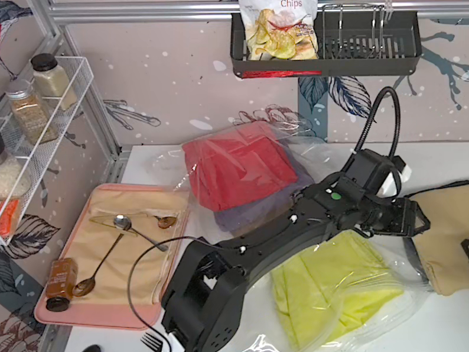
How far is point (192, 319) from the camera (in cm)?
53.1
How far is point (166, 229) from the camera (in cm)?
104.1
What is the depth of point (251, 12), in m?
0.87
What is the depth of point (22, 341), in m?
0.87
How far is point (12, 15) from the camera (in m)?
0.86
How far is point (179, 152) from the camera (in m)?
1.14
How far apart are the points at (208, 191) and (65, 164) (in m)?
0.35
